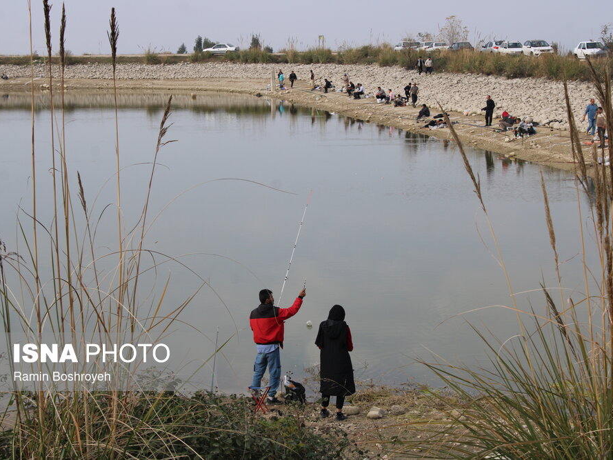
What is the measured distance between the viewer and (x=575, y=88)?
2976 cm

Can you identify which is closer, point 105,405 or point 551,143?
point 105,405

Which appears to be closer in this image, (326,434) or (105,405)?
(105,405)

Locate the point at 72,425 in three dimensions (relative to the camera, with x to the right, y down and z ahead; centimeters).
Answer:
(-90, 75, 281)

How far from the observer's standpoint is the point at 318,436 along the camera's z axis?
4023mm

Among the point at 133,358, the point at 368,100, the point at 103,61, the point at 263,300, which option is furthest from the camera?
the point at 103,61

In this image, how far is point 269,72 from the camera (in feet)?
205

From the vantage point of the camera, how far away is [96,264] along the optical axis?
31.0 feet

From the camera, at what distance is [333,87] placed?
50.7 metres

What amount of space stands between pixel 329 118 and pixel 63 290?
31599 mm

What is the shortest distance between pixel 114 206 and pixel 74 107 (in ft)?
101

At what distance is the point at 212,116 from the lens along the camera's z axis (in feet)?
131

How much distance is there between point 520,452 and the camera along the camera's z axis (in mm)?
2560

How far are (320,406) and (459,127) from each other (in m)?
24.8

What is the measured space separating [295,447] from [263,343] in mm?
2792

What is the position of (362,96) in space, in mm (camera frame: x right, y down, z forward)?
(3313, -7893, 42881)

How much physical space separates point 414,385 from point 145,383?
4.51 metres

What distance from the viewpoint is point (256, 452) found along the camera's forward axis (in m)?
3.37

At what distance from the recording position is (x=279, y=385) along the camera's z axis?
716cm

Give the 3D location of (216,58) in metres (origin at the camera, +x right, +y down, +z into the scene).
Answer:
(-8.66, -16.52, 70.12)

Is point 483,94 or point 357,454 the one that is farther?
point 483,94

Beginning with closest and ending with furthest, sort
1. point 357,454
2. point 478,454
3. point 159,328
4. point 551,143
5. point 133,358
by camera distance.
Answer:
point 478,454, point 133,358, point 357,454, point 159,328, point 551,143

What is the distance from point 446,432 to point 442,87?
128 feet
